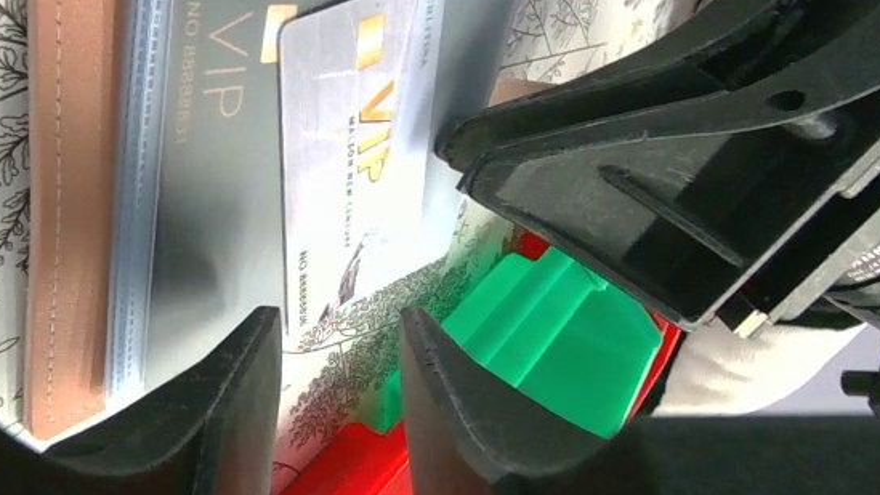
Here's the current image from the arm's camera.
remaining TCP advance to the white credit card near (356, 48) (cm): 4.5
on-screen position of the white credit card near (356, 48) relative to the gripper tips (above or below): above
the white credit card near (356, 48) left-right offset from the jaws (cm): right: 0.3
